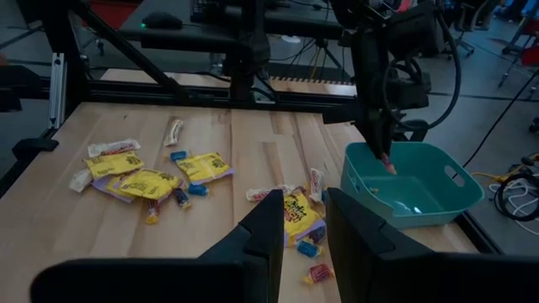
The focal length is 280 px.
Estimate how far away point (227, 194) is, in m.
0.457
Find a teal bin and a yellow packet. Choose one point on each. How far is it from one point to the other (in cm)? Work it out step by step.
Teal bin: pixel (419, 199), depth ≈ 50.5 cm
Yellow packet: pixel (114, 164), depth ≈ 44.8 cm
Difference in the image plane ≈ 53.6 cm
Depth difference = 50.5 − 44.8 = 5.7 cm
Total distance = √(difference in the image plane² + depth difference²) = √(53.6² + 5.7²) = 53.9 cm
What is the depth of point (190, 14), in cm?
100.0
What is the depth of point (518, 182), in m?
1.813
